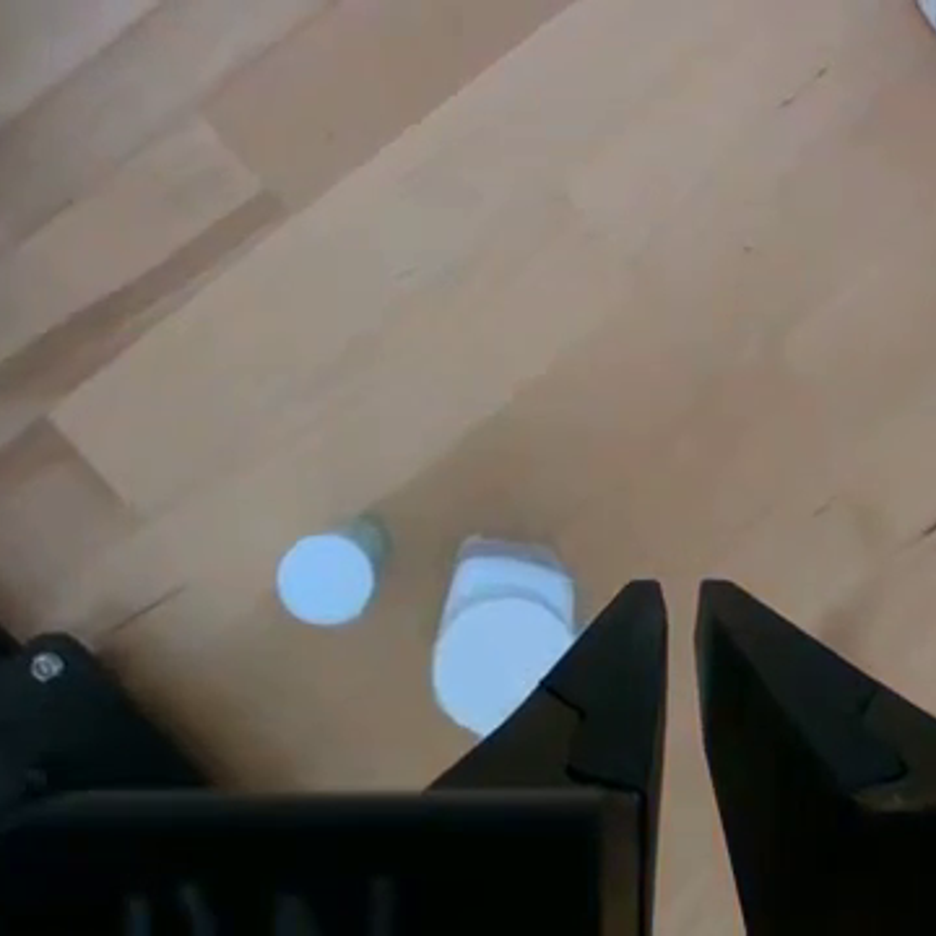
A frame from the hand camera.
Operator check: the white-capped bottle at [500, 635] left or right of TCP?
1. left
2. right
1
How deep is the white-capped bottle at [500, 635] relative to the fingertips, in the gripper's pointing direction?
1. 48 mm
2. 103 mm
2
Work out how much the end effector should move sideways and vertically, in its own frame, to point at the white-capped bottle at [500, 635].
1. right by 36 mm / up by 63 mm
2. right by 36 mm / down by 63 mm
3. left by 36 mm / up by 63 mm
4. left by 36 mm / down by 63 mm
4
